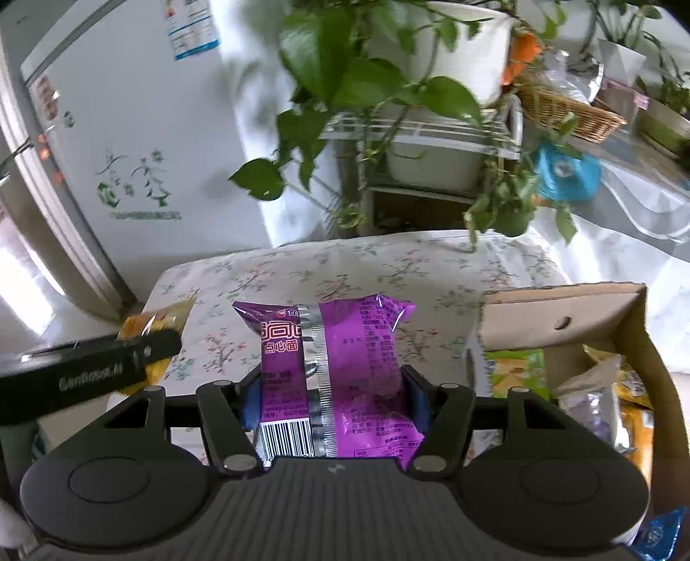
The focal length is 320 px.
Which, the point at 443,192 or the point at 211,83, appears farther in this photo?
the point at 443,192

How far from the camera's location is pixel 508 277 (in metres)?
0.35

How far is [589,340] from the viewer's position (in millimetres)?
251

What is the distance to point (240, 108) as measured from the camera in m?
0.29

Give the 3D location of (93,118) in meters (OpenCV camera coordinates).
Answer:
(-0.367, -0.269, 0.327)

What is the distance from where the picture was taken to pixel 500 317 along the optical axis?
23.0 cm

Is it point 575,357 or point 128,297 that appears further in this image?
point 128,297

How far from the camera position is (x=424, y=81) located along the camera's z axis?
23.7 cm

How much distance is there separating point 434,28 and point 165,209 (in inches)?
17.06

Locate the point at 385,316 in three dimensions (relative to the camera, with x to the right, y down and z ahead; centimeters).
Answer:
(2.0, 0.9, 12.8)

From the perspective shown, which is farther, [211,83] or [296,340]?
[211,83]

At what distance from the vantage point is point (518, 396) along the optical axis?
0.08m

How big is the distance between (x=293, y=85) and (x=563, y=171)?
0.39 m

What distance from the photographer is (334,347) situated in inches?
4.67

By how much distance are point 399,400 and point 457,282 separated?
11.00 inches

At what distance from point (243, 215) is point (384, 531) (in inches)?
16.02

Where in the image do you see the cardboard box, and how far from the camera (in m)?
(561,308), 0.224 m

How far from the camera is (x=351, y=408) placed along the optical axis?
109 millimetres

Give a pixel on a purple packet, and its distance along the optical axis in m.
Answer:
(340, 370), 0.115 m
